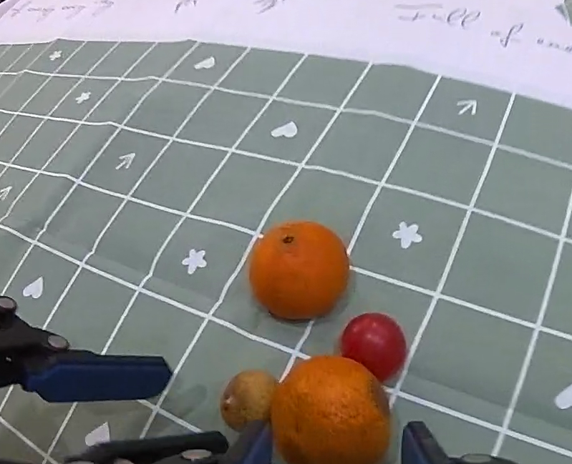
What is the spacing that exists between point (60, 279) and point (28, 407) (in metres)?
0.08

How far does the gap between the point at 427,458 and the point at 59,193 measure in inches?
12.01

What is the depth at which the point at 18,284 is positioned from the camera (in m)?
0.30

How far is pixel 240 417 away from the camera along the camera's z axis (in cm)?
20.2

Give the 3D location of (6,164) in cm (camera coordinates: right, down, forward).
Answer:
(-22.0, -5.9, 38.2)

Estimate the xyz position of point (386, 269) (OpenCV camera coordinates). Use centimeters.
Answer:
(4.6, 1.7, 24.6)

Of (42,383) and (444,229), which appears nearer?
(42,383)

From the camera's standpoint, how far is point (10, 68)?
488 millimetres

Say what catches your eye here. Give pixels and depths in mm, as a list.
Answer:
- small red fruit (375, 344): 200 mm

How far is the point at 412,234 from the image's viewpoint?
9.98 inches

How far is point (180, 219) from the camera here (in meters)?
0.29

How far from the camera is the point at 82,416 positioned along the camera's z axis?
241 millimetres

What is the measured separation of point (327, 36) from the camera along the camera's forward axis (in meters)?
0.37

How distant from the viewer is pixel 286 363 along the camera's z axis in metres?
0.23

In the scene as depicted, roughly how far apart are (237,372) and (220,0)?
1.127ft

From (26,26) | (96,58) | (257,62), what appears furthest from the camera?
(26,26)

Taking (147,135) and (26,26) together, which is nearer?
(147,135)

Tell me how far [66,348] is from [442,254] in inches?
6.63
